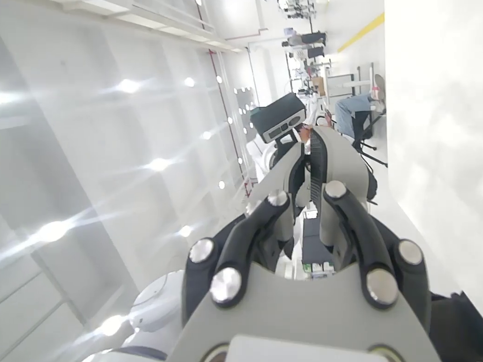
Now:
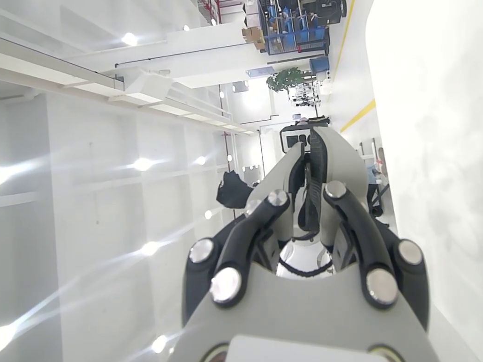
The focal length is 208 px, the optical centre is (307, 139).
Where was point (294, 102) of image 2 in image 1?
[286, 13]
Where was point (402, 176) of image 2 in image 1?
[399, 124]
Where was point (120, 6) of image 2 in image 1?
out of view
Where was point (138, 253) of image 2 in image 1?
[149, 167]
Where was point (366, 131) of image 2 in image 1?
[366, 54]
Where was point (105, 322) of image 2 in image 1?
[136, 219]
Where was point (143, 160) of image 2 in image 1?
[127, 81]
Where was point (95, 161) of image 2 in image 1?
[77, 82]
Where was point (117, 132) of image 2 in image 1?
[88, 49]
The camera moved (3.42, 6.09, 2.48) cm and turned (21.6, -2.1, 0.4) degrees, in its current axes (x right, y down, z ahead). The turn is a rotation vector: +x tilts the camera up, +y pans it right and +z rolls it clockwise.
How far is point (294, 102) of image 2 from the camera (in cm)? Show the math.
In image 1: (286, 13)
Lens distortion: small
With the camera's turn undone = (286, 13) rotated by (-21.6, 2.1, -0.4) degrees = (296, 104)
Parallax in x = 296 - 294 = 2 px, too small to triangulate
Estimated depth ≈ 689.4 cm
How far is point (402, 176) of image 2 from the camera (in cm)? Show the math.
In image 1: (399, 124)
Lens distortion: small
With the camera's turn undone = (399, 124) rotated by (-21.6, 2.1, -0.4) degrees = (413, 204)
Parallax in y = 204 - 176 = 28 px
Pixels from centre = 204 - 139 = 65 px
Depth = (focal length · move down - pixels from centre · move ahead) / parallax = (208 · 6.09 - 65 · 2.48) / 28 = (1266.72 - 161.2) / 28 = 1105.52 / 28 = 39.5 cm
